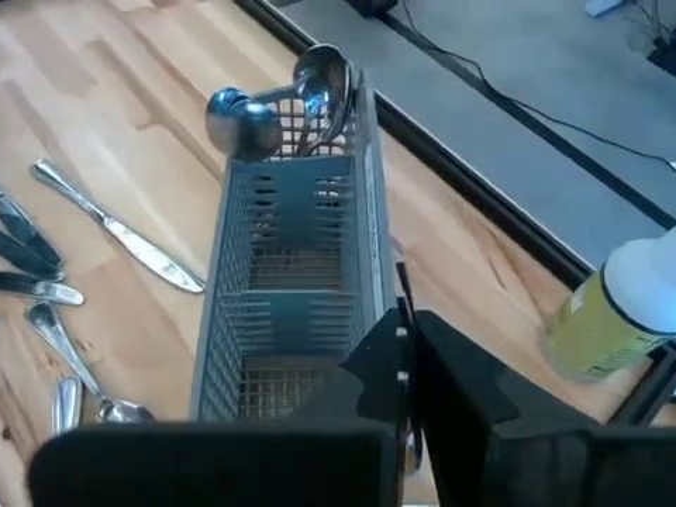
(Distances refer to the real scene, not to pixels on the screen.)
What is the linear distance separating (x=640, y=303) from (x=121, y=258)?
415 mm

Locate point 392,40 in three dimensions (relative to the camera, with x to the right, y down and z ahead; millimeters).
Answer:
(224, -875, 1850)

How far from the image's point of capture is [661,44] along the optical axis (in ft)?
6.44

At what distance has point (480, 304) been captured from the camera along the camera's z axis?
0.41 metres

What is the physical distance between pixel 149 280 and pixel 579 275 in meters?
0.39

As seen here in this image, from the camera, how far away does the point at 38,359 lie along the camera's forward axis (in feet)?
1.22

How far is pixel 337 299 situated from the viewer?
0.30 metres

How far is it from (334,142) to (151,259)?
0.681 ft

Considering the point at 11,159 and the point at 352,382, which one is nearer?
the point at 352,382

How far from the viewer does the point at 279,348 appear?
35.5cm

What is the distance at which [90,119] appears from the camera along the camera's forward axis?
0.52m

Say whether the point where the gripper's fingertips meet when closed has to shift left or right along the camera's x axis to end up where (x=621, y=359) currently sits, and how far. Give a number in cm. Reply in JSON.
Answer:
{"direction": "right", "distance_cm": 19.4}

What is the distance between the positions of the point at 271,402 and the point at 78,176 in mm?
307

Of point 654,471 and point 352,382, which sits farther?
point 352,382

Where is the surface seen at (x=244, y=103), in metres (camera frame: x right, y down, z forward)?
(-0.057, -0.093, 0.286)

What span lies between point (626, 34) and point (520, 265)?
2.24m

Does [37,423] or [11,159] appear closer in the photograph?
[37,423]

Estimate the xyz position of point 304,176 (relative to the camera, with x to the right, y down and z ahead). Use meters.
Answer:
(-0.024, -0.057, 0.341)

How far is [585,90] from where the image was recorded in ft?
5.85

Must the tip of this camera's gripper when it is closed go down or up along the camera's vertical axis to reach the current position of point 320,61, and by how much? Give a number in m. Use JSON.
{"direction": "up", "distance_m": 0.150}

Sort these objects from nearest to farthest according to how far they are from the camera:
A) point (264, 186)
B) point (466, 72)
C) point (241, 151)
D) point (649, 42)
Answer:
point (241, 151) → point (264, 186) → point (466, 72) → point (649, 42)

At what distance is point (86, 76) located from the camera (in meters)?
0.55

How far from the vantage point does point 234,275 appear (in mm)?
332

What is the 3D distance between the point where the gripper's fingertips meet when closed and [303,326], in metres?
0.23

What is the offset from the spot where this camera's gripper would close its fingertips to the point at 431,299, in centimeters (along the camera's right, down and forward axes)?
(6.8, 2.4, 30.7)

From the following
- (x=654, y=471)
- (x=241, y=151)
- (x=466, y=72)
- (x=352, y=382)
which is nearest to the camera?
(x=654, y=471)

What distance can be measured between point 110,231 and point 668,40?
2.45m
